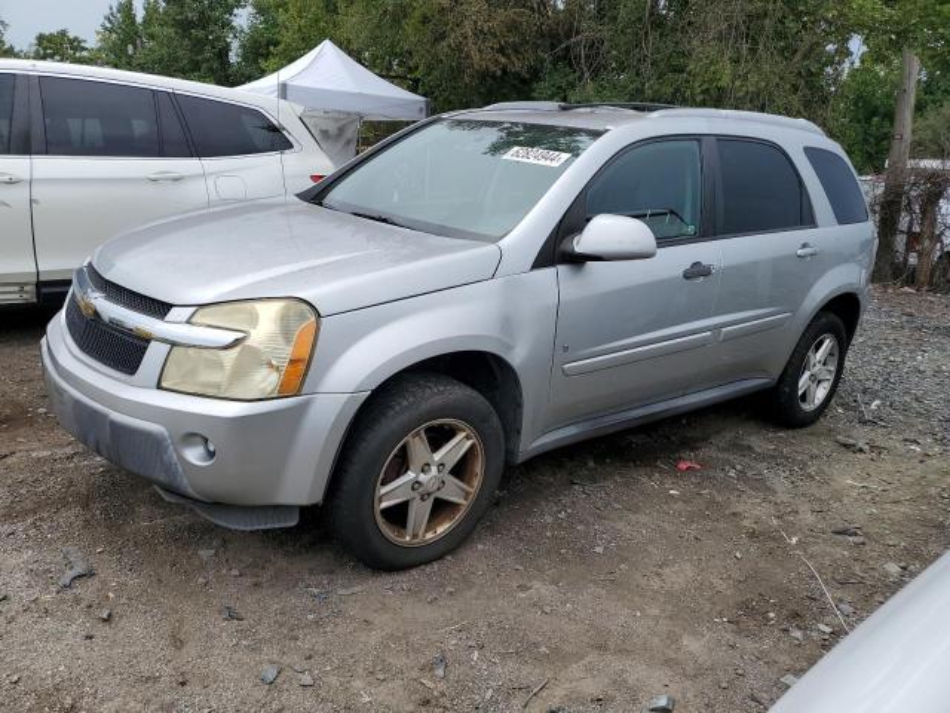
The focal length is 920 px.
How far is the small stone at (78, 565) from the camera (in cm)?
320.1
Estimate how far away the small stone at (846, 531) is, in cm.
406.4
